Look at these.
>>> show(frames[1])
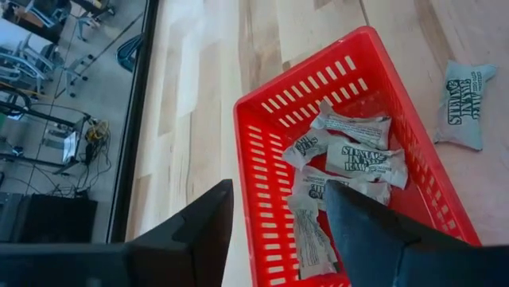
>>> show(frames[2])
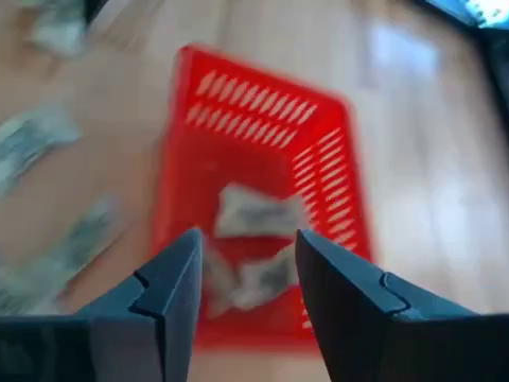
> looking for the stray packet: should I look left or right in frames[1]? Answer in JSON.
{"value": "right"}
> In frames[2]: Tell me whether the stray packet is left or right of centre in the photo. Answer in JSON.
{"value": "left"}
